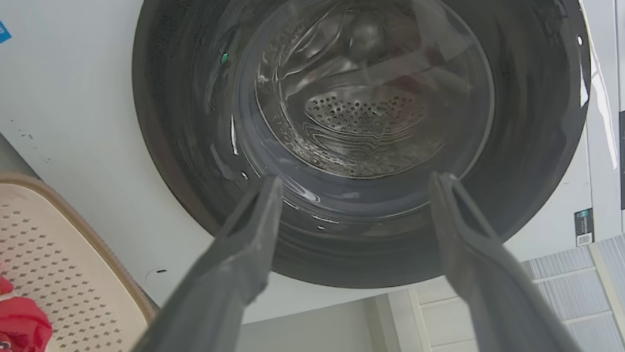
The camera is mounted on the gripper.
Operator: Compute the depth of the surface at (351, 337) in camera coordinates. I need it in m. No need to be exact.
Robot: 1.50 m.
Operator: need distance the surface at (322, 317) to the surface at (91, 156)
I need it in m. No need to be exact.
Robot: 0.99 m.
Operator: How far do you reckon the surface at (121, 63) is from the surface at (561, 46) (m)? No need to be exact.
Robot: 0.48 m.
